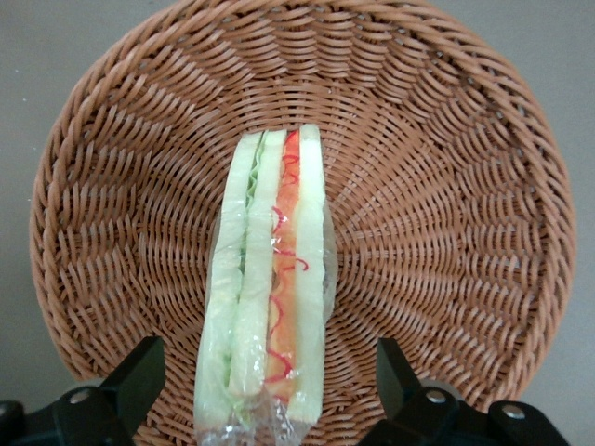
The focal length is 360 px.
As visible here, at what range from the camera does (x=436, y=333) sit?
243 millimetres

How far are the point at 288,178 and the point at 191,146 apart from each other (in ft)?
0.273

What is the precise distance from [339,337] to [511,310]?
0.349 feet

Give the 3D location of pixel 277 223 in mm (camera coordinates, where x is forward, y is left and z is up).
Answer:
(163, 10, 2)

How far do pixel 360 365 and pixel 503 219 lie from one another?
0.438ft

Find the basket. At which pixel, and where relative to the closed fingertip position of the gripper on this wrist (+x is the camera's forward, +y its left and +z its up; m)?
[445,215], offset (0.064, -0.104, 0.060)

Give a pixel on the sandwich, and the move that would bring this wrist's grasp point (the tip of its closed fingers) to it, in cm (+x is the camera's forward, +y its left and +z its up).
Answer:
[265, 287], offset (-1.7, 0.2, 2.8)

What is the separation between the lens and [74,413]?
0.097 m

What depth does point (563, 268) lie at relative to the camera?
0.188m

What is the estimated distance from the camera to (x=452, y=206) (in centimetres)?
22.6

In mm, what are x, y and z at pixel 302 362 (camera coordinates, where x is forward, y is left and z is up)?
(135, -1, -51)

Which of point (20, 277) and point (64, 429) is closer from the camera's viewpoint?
point (64, 429)

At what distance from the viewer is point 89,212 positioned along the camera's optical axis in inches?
8.19

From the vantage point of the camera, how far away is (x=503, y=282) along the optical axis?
0.212 meters

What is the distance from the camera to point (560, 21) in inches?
8.56

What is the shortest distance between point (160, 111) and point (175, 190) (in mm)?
49

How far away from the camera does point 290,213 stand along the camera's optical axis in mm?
165

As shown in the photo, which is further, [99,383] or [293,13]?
[99,383]

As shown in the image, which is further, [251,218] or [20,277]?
[20,277]
